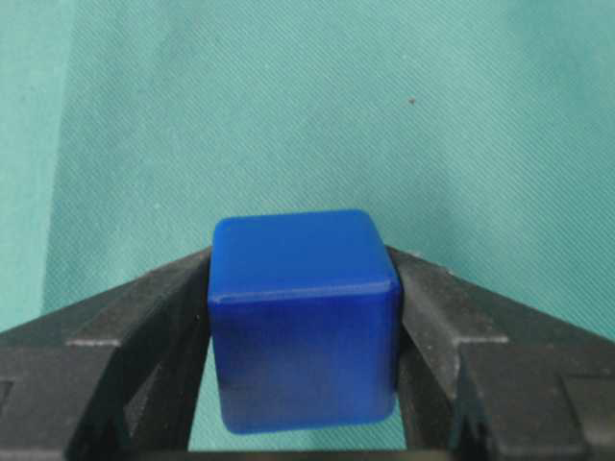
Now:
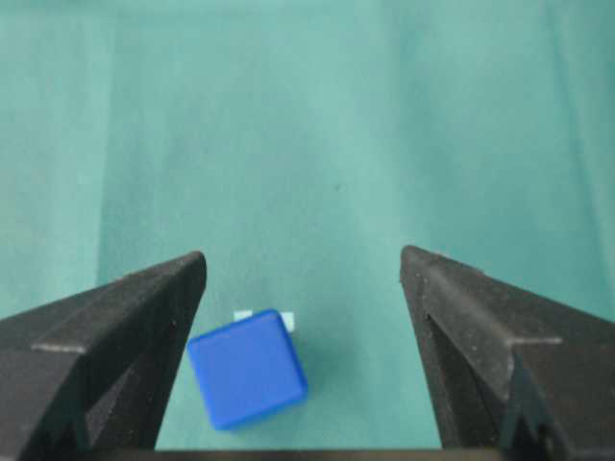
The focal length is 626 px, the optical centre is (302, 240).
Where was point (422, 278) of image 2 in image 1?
on the gripper
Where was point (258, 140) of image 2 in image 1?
[296, 48]
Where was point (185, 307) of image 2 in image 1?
on the gripper
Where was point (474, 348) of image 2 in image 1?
on the gripper
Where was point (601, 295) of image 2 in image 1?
out of view
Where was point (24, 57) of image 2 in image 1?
out of view
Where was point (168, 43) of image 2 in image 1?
out of view
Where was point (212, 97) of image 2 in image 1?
out of view
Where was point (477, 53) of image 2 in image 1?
out of view
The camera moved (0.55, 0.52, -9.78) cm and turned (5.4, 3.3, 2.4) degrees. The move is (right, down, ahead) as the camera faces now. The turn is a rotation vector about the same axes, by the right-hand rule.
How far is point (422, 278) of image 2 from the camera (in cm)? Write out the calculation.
Match in image 1: it moves with the camera, so can't triangulate
Depth by eye ≈ 14.3 cm
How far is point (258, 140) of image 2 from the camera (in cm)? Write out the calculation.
Match in image 1: (296, 48)
Lens distortion: small
With the camera's turn undone = (296, 48) rotated by (-5.4, -3.3, -2.4) degrees = (254, 112)
Shift in y = 112 − 140 = -28 px
Pixels from centre = 112 − 240 = -128 px
Depth = (focal length × move down − pixels from centre × move ahead) ÷ shift = (626 × 0.52 − (-128) × (-9.78)) ÷ (-28) = (325.52 − 1251.84) ÷ (-28) = -926.32 ÷ (-28) = 33.1 cm
